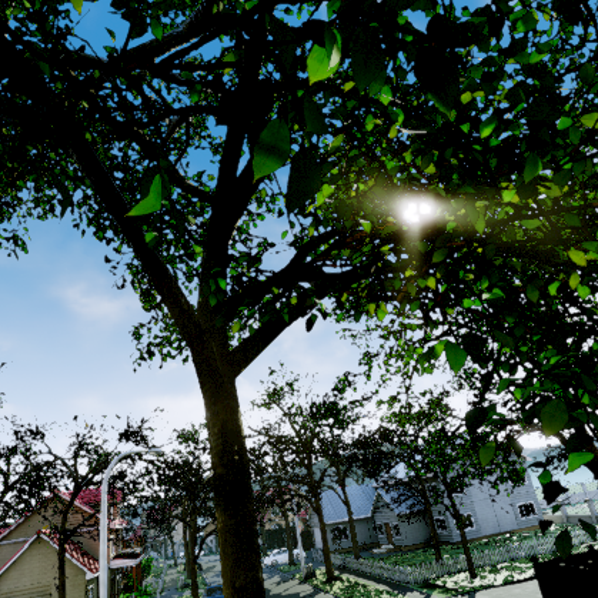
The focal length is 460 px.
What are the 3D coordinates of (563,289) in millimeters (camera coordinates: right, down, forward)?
(2489, -79, 4343)

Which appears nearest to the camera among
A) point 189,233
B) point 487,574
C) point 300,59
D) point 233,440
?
point 300,59

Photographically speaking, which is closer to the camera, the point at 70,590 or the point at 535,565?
the point at 535,565

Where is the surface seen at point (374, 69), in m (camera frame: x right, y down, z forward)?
(0.24, -0.71, 1.48)

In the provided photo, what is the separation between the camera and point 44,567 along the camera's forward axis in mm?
29777

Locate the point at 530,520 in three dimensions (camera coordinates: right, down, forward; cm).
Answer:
(2185, 2103, 4210)

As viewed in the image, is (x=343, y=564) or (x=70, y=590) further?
(x=343, y=564)

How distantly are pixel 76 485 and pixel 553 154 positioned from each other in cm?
3426

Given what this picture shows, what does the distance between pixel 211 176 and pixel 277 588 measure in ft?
107

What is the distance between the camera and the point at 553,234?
4137mm

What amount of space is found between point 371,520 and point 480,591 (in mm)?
27496

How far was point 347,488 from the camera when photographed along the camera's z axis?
2115 inches

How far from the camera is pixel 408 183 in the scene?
15.3 ft

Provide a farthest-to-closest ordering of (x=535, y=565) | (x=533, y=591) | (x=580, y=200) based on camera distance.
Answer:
(x=533, y=591) → (x=535, y=565) → (x=580, y=200)

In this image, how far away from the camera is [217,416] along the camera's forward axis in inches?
260

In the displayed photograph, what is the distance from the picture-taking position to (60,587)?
2734 centimetres

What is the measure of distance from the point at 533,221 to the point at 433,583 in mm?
30074

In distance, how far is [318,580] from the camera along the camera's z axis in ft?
115

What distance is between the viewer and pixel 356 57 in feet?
4.88

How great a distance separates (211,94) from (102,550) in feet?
76.0

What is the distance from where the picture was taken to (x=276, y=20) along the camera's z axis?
150 cm

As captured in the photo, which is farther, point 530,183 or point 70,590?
point 70,590

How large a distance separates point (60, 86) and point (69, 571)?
3321 centimetres
